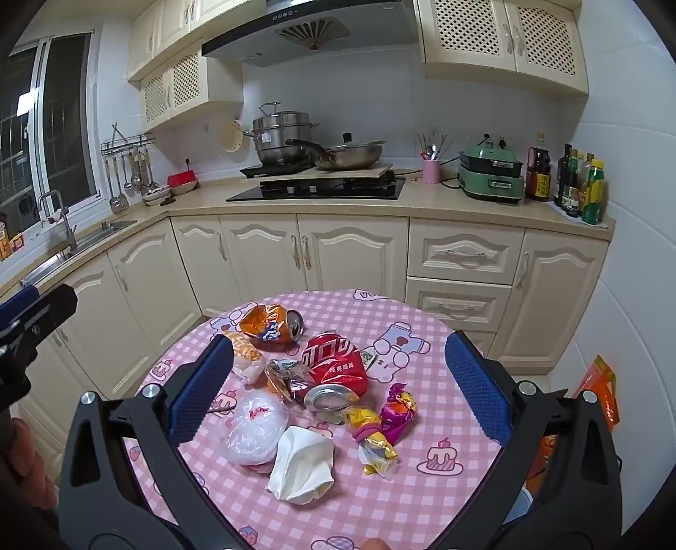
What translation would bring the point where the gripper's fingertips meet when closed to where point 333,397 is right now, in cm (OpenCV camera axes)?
(-0.8, 11.7, 13.7)

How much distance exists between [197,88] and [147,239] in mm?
862

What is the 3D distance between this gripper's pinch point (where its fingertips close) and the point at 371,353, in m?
0.286

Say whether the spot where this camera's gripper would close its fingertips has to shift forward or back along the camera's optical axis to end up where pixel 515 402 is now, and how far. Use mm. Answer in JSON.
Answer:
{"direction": "back", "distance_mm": 69}

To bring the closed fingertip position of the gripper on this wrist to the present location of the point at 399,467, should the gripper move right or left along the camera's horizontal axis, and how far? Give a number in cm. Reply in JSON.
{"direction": "right", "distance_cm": 6.6}

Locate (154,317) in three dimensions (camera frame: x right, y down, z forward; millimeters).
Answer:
(-1004, 304, 1115)

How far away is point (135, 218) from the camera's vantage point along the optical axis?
1110mm

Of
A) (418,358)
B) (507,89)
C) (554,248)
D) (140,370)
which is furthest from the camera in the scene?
(140,370)

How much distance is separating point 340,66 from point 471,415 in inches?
58.37

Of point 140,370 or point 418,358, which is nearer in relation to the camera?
point 418,358

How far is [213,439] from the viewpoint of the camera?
0.252 meters

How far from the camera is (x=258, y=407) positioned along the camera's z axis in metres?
0.270

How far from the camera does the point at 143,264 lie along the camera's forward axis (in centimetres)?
103.9

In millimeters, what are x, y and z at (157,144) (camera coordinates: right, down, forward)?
(-1358, -867, 1432)

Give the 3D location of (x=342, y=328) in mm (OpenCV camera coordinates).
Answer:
(3, 117, 449)

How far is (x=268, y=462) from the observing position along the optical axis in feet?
0.732

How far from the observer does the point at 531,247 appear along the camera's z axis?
2.313 ft

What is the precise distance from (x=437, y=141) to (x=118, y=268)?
1665 millimetres

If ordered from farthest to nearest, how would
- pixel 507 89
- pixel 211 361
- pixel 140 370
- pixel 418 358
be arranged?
1. pixel 140 370
2. pixel 507 89
3. pixel 418 358
4. pixel 211 361

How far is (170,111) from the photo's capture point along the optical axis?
3.776 feet

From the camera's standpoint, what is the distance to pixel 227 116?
4.567 ft

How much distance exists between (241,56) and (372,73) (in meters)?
0.687

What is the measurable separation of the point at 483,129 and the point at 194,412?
55.45 inches

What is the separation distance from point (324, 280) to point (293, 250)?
0.559 feet

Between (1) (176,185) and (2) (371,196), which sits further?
(1) (176,185)

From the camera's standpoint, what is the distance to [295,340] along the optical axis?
0.421 m

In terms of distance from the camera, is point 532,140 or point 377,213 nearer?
point 377,213
